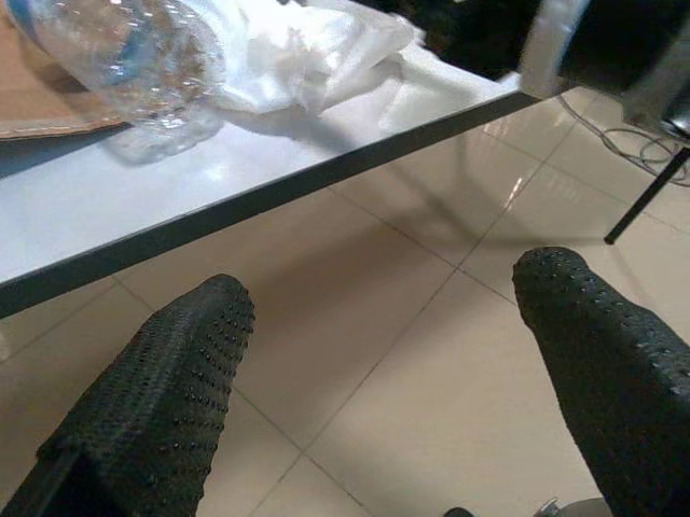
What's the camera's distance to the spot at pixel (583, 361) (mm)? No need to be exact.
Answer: 73mm
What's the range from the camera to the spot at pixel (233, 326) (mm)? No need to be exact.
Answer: 90mm
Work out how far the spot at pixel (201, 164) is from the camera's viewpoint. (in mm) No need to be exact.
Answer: 182mm
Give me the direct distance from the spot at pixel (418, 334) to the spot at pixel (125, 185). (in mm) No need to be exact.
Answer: 797mm
